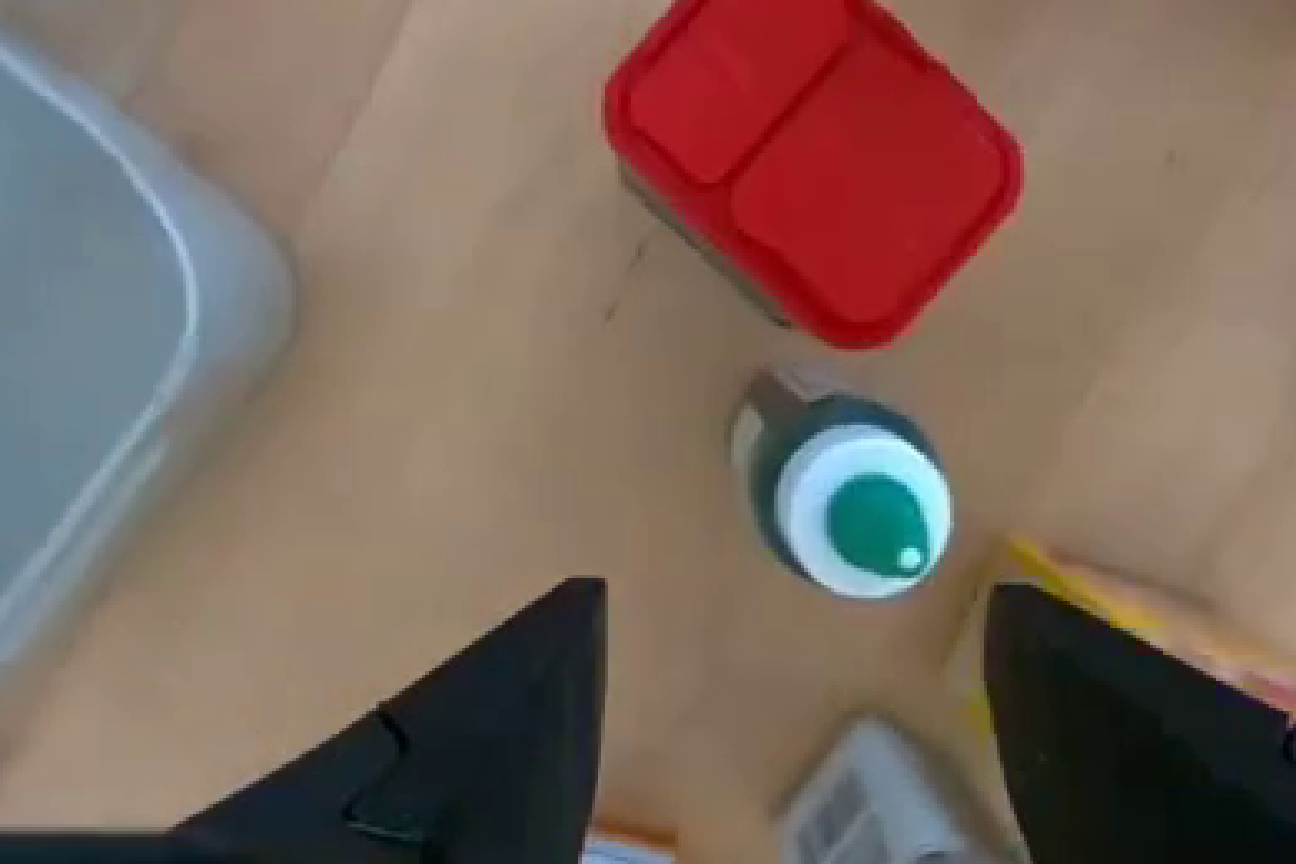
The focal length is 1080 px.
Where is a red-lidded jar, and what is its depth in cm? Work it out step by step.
Position in the image: (809, 131)
Endpoints: (665, 10), (955, 273)
Size in pixels = √((955 - 665)² + (273 - 10)²) = 391 px
Physical size ≈ 6.6 cm
Depth = focal length × physical size / size in pixels = 1080 × 6.6 / 391 = 18.2 cm
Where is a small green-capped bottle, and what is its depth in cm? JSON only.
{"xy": [859, 506], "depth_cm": 17.0}
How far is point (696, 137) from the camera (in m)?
0.179
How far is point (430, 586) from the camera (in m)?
0.271
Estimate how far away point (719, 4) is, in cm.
17.6
